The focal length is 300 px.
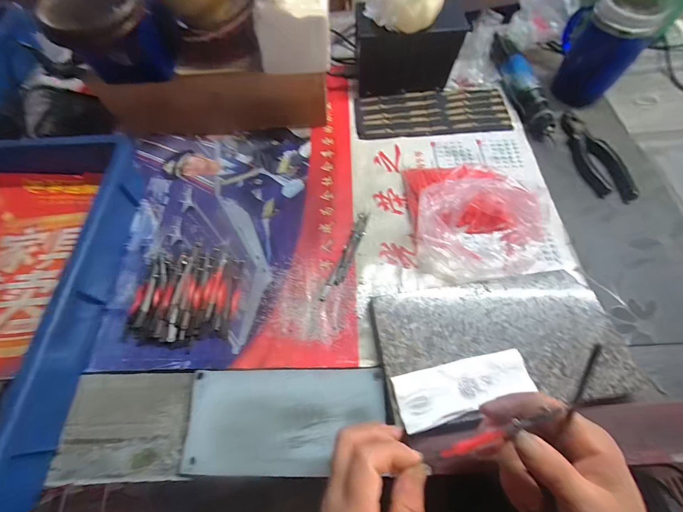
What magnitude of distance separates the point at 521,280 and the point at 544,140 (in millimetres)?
257

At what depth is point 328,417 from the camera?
0.998ft

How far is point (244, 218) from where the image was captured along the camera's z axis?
1.393ft

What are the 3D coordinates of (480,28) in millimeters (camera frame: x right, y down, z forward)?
(239, -393, 521)

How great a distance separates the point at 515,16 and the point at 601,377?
0.585 m

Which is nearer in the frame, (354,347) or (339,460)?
(339,460)

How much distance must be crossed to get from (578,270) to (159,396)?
1.632ft

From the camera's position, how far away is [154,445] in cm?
30.2

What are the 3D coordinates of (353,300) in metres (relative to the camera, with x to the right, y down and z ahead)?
(0.015, 0.054, 0.363)

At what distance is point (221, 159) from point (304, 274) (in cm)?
24.6

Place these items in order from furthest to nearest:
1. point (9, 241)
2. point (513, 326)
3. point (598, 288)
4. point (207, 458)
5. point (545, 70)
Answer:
1. point (545, 70)
2. point (9, 241)
3. point (598, 288)
4. point (513, 326)
5. point (207, 458)

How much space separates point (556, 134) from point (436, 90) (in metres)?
0.200

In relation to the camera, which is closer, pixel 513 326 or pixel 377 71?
pixel 513 326

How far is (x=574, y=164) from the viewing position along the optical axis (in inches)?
17.56

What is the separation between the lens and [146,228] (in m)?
0.424

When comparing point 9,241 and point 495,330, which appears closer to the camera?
point 495,330

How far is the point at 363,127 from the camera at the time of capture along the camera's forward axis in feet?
1.608

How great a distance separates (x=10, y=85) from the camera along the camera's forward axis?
51.3 centimetres

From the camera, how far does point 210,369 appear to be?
33.0 cm

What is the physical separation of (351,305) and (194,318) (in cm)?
18.4

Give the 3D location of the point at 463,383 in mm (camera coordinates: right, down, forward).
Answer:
(118, 124, 294)

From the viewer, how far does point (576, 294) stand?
1.081 ft

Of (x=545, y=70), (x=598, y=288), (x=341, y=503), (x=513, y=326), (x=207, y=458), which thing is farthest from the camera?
(x=545, y=70)
